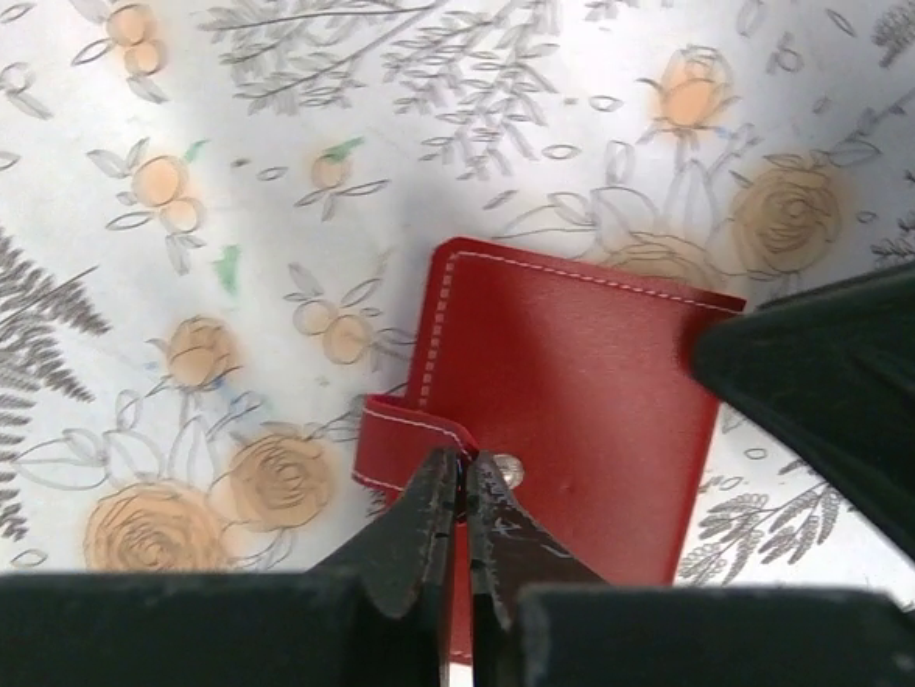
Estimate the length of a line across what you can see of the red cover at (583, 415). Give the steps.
Actual span ~ 7.6 cm
Endpoints: (411, 371), (706, 448)
Span in the image = sqrt((706 - 411)**2 + (448 - 371)**2) = 305 px
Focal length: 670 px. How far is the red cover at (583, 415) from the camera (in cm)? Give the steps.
Depth = focal length * actual span / span in the image = 670 * 7.6 / 305 = 16.7 cm
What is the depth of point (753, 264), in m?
0.17
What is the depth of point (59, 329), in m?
0.17
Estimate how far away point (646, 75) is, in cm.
16.1
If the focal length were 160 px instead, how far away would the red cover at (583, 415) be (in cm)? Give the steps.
Depth = focal length * actual span / span in the image = 160 * 7.6 / 305 = 4.0 cm
